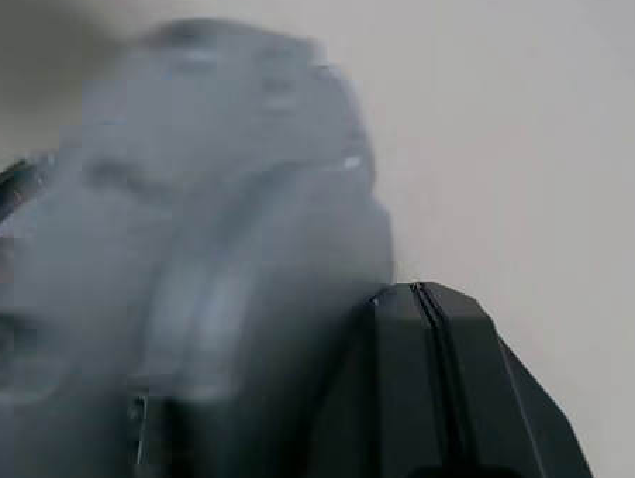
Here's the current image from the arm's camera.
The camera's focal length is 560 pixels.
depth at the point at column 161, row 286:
7.0 centimeters
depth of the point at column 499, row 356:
6.7 centimeters
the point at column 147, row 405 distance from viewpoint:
6.6 centimeters
